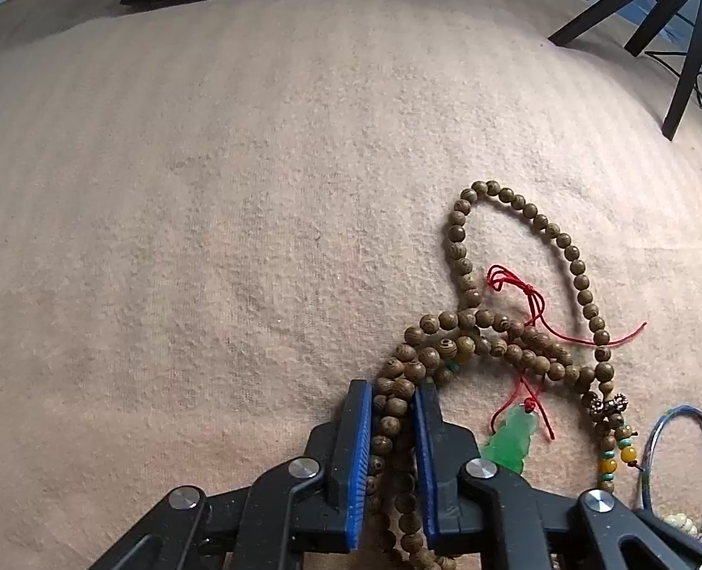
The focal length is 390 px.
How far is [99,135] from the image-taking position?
0.149m

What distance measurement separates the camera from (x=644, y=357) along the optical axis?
0.434ft

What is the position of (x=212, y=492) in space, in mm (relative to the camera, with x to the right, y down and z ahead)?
(-45, 63, 102)

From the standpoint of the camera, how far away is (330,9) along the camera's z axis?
0.204 meters

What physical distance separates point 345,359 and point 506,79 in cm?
18.7

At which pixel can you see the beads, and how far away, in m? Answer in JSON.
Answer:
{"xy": [520, 332], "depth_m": 0.126}

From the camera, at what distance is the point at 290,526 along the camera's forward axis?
62 millimetres

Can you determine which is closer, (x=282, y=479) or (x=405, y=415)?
(x=282, y=479)

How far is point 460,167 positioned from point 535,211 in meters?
0.037

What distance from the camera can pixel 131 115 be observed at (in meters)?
0.155

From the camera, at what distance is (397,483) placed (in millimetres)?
109

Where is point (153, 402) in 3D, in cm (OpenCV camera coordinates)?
(-6.5, 3.7, 11.1)

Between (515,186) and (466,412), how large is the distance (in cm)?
10.2

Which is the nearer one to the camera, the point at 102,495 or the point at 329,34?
the point at 102,495

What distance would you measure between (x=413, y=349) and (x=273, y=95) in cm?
13.2

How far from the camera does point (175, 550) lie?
5.2 centimetres

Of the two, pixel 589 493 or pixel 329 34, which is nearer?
pixel 589 493

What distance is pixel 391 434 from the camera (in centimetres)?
11.1
